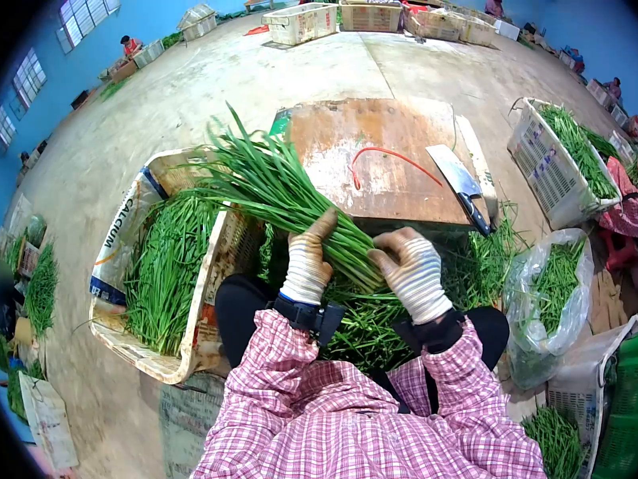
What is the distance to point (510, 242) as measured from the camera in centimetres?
83.3

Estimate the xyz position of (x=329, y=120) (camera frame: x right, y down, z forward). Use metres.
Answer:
(0.026, -0.340, 0.642)

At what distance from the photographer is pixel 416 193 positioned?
522mm

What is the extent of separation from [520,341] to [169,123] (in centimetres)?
236.1

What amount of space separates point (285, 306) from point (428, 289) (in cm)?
20.0

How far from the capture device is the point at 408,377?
423mm

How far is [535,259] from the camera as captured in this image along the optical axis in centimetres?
59.2

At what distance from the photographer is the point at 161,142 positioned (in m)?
1.361

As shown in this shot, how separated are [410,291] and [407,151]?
16.63 inches

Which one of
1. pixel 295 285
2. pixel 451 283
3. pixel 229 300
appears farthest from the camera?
pixel 451 283

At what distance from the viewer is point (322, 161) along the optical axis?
1.887ft

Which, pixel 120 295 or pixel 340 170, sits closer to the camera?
pixel 340 170

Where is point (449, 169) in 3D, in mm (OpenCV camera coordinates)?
(329, -181, 544)

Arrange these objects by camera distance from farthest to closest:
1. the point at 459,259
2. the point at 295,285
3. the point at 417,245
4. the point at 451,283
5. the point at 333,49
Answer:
the point at 333,49 → the point at 459,259 → the point at 451,283 → the point at 295,285 → the point at 417,245

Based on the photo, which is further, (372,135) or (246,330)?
(372,135)

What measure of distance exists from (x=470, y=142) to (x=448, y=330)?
596 millimetres

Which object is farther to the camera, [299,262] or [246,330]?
[246,330]

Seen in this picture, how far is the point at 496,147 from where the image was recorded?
1.108 meters

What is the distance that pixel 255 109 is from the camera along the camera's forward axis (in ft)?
4.457

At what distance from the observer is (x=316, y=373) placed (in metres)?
0.440

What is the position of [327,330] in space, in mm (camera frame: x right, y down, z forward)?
(12, 139, 357)

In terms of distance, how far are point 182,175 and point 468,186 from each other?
986 millimetres

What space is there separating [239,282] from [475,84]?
2201mm
